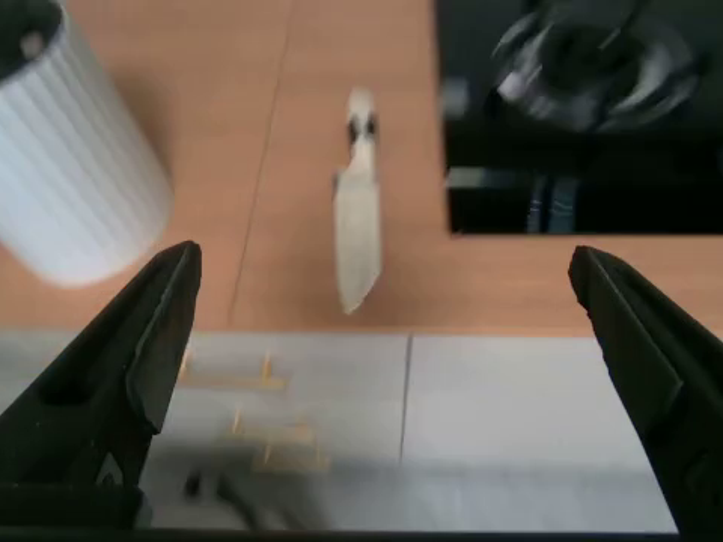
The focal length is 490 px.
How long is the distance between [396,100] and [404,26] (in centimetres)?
13.6

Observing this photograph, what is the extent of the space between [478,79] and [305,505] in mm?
657

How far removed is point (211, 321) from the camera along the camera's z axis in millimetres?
432

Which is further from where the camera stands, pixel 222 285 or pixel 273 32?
pixel 273 32

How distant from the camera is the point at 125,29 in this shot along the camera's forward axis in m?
0.646

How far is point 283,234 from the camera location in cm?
47.0

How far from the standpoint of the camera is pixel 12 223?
0.376 m

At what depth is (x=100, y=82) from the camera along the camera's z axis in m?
0.362

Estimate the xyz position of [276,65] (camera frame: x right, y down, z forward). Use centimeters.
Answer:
(-10.3, -24.9, 58.8)

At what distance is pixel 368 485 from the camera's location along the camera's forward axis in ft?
2.515

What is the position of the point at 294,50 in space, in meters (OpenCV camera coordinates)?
(-0.083, -0.274, 0.603)

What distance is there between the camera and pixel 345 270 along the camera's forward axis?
443 millimetres

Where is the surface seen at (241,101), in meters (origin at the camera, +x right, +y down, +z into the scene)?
(-0.138, -0.195, 0.560)

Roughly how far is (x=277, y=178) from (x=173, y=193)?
107 millimetres

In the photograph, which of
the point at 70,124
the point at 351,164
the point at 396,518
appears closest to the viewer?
the point at 70,124

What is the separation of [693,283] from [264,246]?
0.390 meters

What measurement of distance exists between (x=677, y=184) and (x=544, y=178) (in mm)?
128

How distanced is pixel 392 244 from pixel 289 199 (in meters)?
0.115

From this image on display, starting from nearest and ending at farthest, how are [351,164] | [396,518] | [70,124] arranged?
[70,124]
[351,164]
[396,518]

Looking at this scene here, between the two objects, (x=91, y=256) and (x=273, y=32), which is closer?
(x=91, y=256)

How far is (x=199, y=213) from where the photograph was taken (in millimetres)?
486

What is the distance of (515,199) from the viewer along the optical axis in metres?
0.480

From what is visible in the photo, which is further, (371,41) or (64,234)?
(371,41)
